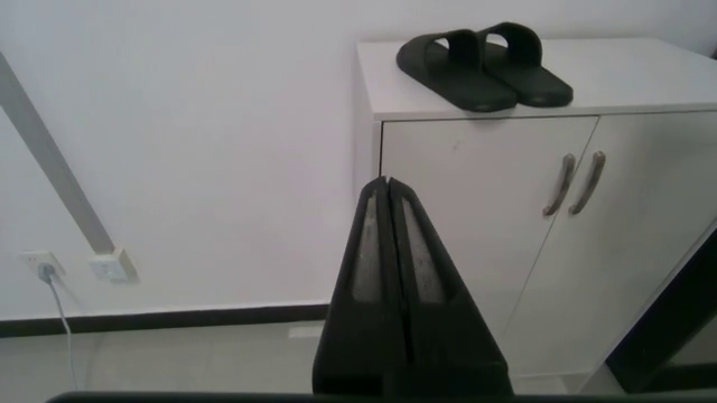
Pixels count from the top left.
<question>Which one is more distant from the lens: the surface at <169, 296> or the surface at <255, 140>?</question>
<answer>the surface at <169, 296></answer>
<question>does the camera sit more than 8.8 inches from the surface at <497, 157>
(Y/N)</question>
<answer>Y</answer>
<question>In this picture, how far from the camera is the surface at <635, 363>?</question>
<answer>30.5 inches</answer>
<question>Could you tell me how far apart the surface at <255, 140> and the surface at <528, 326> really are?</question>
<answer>22.8 inches</answer>
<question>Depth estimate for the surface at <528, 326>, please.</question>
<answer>24.7 inches</answer>
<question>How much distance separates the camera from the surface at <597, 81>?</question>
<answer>16.6 inches</answer>
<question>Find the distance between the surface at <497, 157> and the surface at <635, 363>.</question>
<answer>27.9 inches</answer>
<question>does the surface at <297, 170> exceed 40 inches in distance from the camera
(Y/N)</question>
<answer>N</answer>
